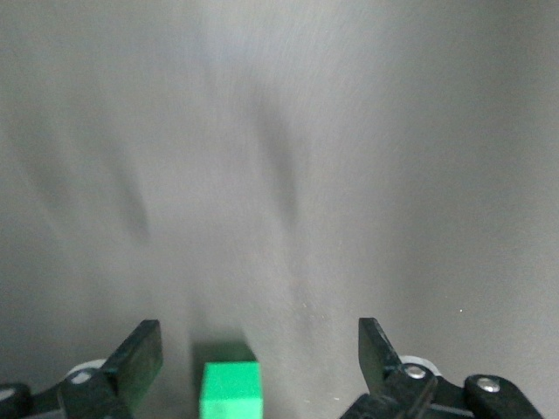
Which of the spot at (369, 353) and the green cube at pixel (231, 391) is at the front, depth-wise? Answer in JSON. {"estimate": "spot at (369, 353)"}
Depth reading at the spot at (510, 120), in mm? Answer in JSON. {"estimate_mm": 220}
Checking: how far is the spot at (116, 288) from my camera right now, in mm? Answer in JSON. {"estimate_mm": 209}
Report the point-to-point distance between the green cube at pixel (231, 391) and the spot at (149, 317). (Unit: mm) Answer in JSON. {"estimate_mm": 69}
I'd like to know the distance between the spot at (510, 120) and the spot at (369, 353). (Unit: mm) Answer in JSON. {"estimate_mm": 187}
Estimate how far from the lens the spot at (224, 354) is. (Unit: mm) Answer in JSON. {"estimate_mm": 229}
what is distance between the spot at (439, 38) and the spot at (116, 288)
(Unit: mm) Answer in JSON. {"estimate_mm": 250}
